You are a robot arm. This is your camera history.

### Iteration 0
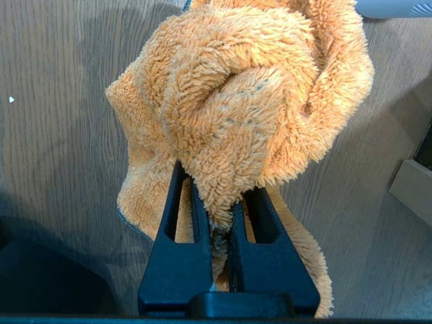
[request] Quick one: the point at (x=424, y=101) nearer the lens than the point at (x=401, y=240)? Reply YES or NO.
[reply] YES
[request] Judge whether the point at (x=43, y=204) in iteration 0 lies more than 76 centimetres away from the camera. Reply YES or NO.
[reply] NO

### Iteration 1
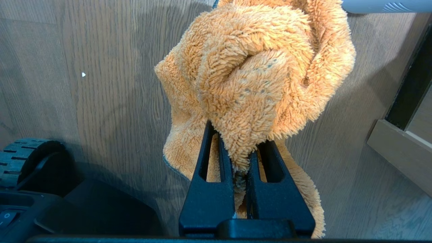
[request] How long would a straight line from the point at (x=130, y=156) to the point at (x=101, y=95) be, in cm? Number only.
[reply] 14.3
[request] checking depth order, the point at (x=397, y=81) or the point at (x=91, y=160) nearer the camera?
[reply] point at (x=397, y=81)
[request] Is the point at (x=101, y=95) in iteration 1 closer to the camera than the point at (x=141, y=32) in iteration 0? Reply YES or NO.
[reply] NO
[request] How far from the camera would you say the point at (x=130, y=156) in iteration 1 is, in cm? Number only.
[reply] 47.6
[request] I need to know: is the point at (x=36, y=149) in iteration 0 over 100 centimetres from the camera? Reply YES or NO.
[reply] NO
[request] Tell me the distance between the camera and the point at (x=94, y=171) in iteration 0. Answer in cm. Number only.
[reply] 42.9
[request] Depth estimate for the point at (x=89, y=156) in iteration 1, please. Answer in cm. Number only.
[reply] 48.0
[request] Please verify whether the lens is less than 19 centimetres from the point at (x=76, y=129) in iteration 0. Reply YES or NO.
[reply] NO
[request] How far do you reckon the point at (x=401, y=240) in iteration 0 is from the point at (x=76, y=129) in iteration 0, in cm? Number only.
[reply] 53.7
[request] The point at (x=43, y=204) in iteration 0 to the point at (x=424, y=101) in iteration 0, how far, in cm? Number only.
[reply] 57.1
